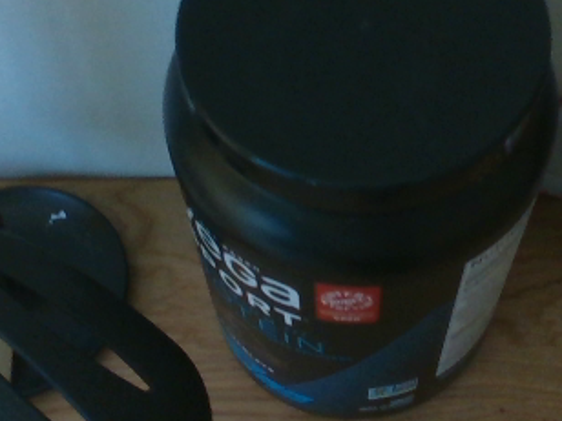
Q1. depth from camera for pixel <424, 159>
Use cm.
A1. approximately 31.6cm

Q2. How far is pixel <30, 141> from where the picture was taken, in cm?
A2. approximately 55.6cm

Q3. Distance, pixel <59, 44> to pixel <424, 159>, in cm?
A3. approximately 22.1cm

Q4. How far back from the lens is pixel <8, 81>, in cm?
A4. approximately 50.6cm

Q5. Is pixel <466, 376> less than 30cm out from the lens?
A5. no

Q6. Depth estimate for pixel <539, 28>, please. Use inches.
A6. approximately 13.2in

